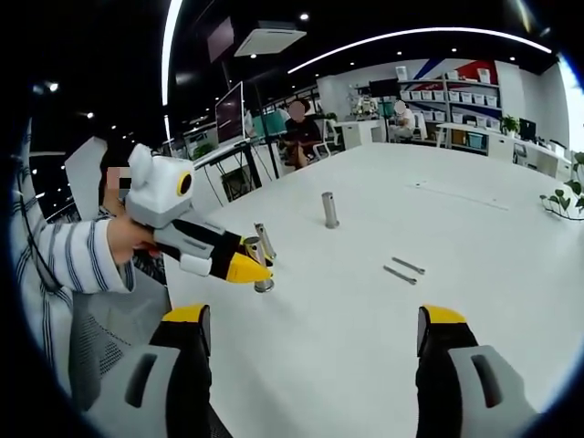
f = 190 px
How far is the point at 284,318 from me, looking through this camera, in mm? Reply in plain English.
Estimated at 207 millimetres.

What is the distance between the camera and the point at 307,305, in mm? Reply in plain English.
Close to 217 millimetres.

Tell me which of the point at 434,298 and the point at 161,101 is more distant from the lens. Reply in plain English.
The point at 161,101, by depth.

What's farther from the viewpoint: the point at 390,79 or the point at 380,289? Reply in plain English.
The point at 390,79 lies farther out.

